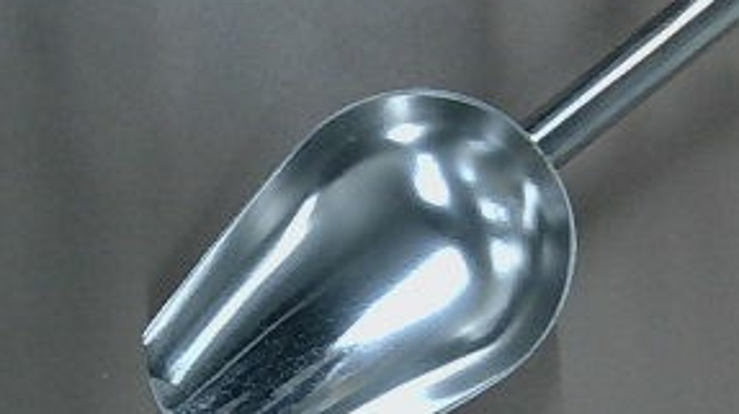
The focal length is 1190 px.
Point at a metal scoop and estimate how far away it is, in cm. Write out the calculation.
Pixel: (390, 273)
Edge pixels: (387, 93), (571, 277)
Span in pixels = sqrt((571 - 387)**2 + (277 - 93)**2) = 260 px
True span ~ 8.1 cm
Depth = focal length * true span / span in pixels = 1190 * 8.1 / 260 = 37.1 cm
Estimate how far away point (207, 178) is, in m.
0.41
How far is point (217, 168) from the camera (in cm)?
41.4
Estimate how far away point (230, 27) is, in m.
0.42
